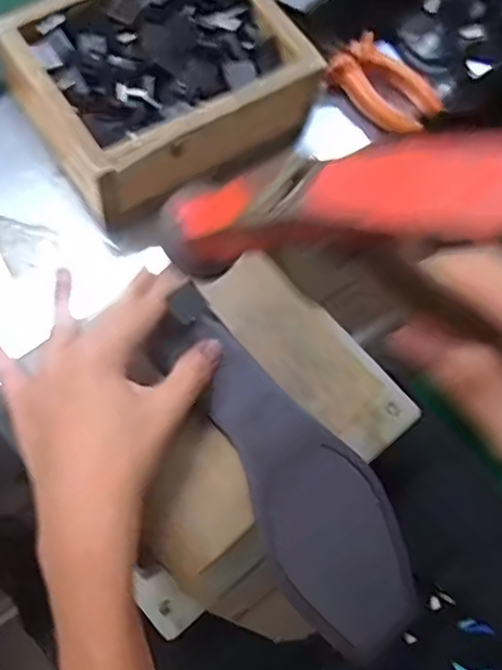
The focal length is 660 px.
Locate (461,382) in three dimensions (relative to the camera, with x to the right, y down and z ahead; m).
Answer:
(0.076, 0.018, 0.248)

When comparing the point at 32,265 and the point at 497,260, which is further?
the point at 32,265

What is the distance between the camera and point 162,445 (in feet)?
1.094

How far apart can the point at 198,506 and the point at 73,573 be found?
91 millimetres

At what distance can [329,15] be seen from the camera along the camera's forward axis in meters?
0.602

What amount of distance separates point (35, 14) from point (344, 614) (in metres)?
0.445

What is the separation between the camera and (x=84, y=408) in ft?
1.054

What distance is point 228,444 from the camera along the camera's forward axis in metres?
0.381

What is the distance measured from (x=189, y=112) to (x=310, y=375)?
19.3 centimetres

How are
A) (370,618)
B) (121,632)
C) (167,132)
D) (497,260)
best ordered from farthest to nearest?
(167,132), (370,618), (121,632), (497,260)

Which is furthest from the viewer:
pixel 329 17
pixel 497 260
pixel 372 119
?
pixel 329 17

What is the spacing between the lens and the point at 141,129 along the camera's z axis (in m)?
0.451

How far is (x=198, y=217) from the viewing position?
0.817 ft

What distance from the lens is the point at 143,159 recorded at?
43.0 cm

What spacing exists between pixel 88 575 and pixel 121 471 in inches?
2.05

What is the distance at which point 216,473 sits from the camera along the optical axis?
37.5 centimetres

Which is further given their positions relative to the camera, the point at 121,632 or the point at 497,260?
the point at 121,632

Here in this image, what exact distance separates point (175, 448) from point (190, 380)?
0.153 feet

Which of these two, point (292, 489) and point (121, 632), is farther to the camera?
point (292, 489)

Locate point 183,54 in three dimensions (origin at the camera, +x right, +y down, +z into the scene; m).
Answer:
(-0.048, -0.189, 0.468)

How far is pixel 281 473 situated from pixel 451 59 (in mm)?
347

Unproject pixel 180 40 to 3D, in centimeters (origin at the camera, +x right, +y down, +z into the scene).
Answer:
(-5.0, -19.9, 47.1)

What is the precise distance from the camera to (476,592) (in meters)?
0.440
